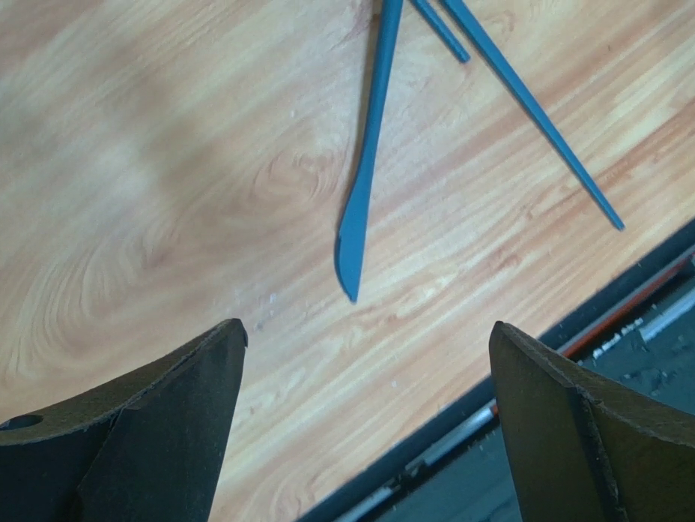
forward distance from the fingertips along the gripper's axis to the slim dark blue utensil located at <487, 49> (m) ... 0.14
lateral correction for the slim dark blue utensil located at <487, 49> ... right
